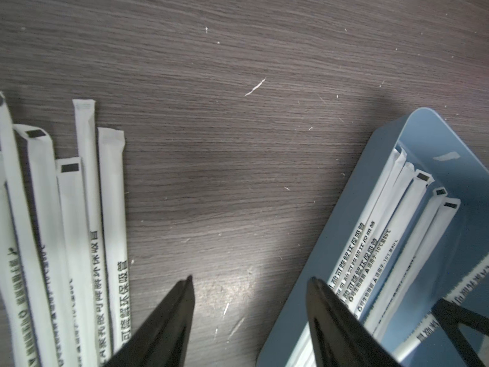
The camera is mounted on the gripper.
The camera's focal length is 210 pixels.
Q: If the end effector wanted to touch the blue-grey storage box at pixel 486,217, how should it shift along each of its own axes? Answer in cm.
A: right 26.6 centimeters, down 5.0 centimeters and forward 12.0 centimeters
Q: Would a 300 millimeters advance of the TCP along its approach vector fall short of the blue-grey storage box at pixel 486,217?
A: no
